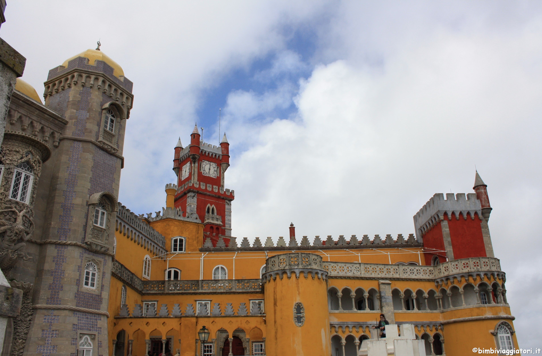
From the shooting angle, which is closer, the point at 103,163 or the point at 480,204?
the point at 103,163

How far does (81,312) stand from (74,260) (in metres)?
2.33

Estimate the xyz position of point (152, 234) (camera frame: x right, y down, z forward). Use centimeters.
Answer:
(-940, 446, 3366)

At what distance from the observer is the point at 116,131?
23781 mm

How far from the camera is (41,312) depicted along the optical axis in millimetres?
18000

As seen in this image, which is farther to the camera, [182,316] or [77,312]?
[182,316]

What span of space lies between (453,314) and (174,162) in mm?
46774

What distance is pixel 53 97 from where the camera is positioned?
2297 centimetres

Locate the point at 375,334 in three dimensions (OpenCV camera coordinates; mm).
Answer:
(5279, 7922, 21484)

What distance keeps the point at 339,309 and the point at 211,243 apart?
1360 centimetres

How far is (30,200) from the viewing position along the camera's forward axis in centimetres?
1833

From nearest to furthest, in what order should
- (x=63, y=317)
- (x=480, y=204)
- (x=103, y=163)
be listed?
(x=63, y=317)
(x=103, y=163)
(x=480, y=204)

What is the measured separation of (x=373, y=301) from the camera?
30.0 m

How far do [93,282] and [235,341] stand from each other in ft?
50.8

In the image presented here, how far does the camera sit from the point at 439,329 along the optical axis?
29.1 metres

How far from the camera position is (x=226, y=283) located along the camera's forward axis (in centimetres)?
3020

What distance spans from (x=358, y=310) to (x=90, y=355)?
1762 centimetres

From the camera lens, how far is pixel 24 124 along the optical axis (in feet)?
62.3

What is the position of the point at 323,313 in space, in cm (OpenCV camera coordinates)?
(315, 804, 2525)

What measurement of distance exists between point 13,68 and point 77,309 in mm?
16047

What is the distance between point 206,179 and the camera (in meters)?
60.4

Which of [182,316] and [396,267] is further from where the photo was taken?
[396,267]

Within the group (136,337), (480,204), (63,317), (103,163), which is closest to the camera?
(63,317)
